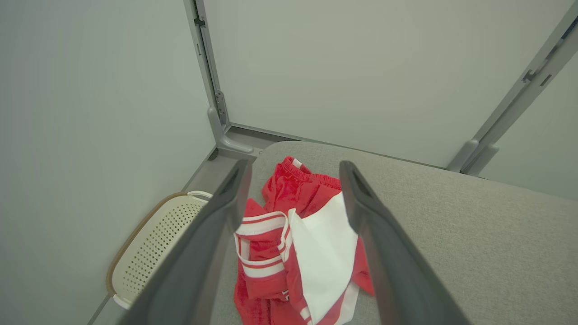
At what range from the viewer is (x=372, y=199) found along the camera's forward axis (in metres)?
0.081

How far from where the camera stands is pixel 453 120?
729mm

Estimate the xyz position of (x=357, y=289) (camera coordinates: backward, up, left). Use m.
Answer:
(-0.311, -0.193, -0.098)

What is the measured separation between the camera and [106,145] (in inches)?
17.91

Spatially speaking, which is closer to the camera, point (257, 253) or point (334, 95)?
point (257, 253)

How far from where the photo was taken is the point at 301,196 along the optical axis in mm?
379

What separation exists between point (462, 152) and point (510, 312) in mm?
637

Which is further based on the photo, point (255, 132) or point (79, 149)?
point (255, 132)

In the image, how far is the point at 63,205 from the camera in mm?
395

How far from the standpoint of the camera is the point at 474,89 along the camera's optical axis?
2.118ft

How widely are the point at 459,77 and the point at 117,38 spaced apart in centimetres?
87.2

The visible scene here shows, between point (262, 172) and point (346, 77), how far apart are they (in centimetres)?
46.7

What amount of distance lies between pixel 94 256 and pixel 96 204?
4.95 inches

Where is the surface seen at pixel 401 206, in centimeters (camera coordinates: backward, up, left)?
(-40.3, -9.5, -20.8)

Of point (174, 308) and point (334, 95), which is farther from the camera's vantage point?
point (334, 95)

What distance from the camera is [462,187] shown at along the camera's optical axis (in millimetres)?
448

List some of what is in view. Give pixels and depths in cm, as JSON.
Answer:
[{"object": "garment", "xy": [297, 257], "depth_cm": 24.4}, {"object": "basket", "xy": [154, 248], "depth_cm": 61.5}]

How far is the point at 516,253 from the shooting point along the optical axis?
1.137ft
